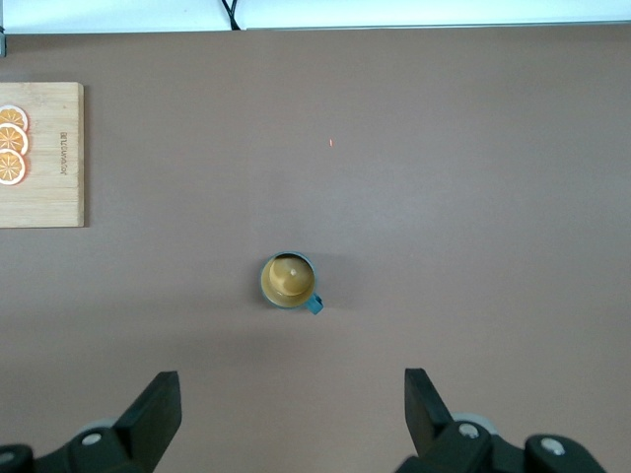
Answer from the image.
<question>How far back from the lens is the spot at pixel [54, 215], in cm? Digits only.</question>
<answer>62.0</answer>
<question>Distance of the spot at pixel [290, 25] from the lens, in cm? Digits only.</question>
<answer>63.4</answer>
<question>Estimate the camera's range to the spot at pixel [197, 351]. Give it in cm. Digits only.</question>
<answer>62.9</answer>
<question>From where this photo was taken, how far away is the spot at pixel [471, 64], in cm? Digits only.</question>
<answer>63.4</answer>
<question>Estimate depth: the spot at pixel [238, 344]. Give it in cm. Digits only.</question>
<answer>62.9</answer>
